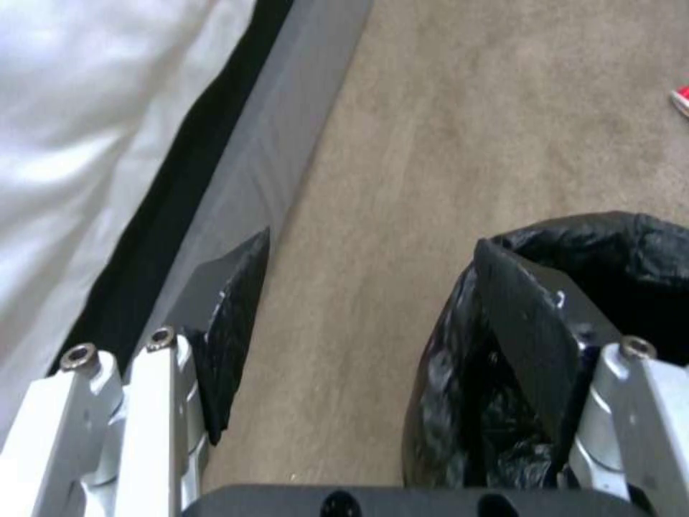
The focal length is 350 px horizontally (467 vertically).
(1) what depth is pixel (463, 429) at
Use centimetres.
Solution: 22.3 cm
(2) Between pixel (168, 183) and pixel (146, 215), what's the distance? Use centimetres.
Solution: 3.5 cm
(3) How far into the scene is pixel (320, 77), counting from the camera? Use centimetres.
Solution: 61.2 cm
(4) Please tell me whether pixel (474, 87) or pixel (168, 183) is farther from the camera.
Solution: pixel (474, 87)
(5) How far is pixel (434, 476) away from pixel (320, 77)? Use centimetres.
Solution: 52.9 cm
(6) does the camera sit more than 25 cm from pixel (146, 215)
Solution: yes
